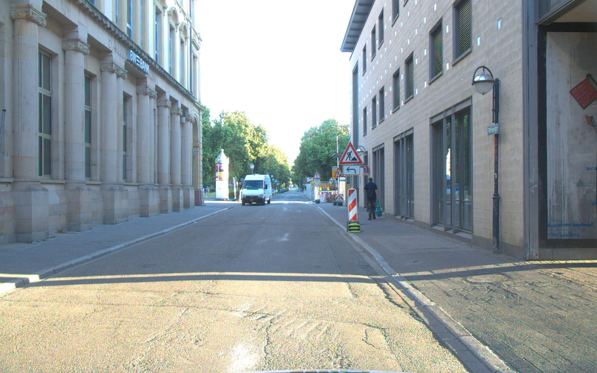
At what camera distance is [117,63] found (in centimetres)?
1964

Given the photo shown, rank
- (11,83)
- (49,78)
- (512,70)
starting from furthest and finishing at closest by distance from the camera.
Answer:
(49,78) > (11,83) > (512,70)

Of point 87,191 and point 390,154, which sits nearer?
point 87,191

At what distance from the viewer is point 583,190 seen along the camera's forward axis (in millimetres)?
9319

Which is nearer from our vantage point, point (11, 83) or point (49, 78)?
point (11, 83)

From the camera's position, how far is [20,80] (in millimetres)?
13240

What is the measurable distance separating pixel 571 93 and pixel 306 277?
231 inches

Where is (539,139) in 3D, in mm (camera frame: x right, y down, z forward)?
(4367, -769, 9278)

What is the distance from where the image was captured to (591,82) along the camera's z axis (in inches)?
368

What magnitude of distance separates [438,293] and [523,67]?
474 centimetres

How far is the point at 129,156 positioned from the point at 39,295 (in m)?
16.3

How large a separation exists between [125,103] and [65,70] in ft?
22.5

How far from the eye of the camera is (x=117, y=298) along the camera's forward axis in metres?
7.10

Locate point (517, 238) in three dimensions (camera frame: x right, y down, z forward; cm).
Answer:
(417, 102, 977)

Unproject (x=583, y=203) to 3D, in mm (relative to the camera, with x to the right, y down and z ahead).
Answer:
(5194, 359, 9315)

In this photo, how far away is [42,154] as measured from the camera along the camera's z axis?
15.3 metres

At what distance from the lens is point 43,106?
616 inches

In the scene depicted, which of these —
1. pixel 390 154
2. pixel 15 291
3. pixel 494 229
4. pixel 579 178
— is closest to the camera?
pixel 15 291

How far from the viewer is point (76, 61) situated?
53.5 ft

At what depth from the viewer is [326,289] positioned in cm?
775

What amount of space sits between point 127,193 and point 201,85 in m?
19.4

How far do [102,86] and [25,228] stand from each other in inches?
306

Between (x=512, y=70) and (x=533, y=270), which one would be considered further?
(x=512, y=70)
